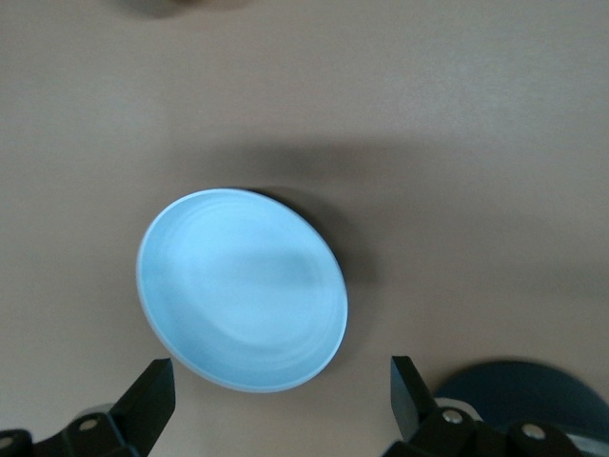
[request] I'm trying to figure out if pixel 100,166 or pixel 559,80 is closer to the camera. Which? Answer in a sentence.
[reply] Depth-wise, of pixel 100,166 and pixel 559,80, the nearer is pixel 559,80.
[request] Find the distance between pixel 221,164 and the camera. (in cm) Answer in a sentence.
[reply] The z-distance from the camera to pixel 221,164 is 32.7 centimeters.
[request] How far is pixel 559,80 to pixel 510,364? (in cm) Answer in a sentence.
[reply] distance from pixel 559,80 to pixel 510,364 is roughly 22.0 centimeters
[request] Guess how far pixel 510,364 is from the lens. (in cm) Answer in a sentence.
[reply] From the viewpoint of this photo, pixel 510,364 is 30.3 centimeters away.
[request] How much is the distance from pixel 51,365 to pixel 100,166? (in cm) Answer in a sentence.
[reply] Between pixel 51,365 and pixel 100,166, the distance is 26.9 centimeters.
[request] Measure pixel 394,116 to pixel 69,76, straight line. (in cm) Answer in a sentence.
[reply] The distance separating pixel 394,116 and pixel 69,76 is roughly 30.0 centimeters.
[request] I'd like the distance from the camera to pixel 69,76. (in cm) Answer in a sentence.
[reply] As far as I can tell, pixel 69,76 is 34.1 centimeters from the camera.
